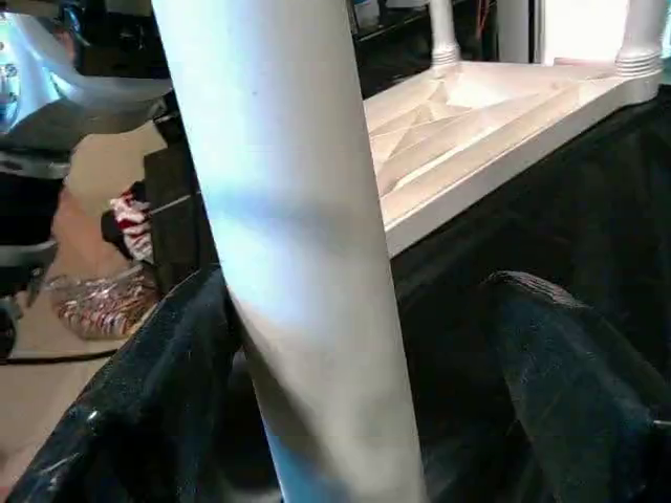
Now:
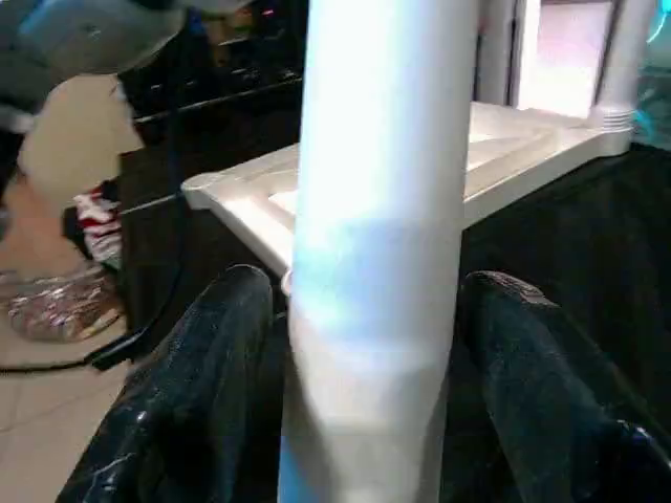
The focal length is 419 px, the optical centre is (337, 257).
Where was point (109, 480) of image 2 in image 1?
on the gripper
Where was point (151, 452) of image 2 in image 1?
on the gripper
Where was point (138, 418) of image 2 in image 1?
on the gripper
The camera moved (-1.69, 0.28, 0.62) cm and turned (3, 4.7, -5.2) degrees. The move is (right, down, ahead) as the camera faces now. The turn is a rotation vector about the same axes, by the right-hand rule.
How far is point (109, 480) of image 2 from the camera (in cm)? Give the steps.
Same point in image 1: it moves with the camera, so can't triangulate
Depth: about 5.2 cm
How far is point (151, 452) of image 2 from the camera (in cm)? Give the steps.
Same point in image 1: it moves with the camera, so can't triangulate
Depth: about 5.7 cm
